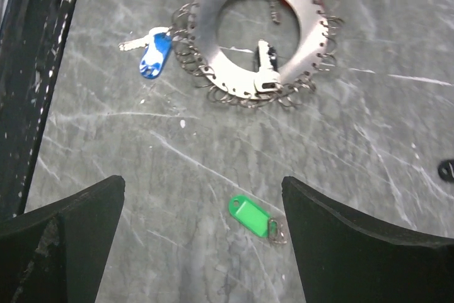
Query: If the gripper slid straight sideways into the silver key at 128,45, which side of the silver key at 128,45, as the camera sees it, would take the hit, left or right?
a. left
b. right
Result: b.
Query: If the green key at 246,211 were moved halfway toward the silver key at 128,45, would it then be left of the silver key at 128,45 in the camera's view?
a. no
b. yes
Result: a.
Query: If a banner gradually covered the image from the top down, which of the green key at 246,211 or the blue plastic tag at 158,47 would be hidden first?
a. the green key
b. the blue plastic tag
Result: b.
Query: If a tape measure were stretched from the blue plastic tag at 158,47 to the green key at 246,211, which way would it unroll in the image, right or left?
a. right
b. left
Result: a.
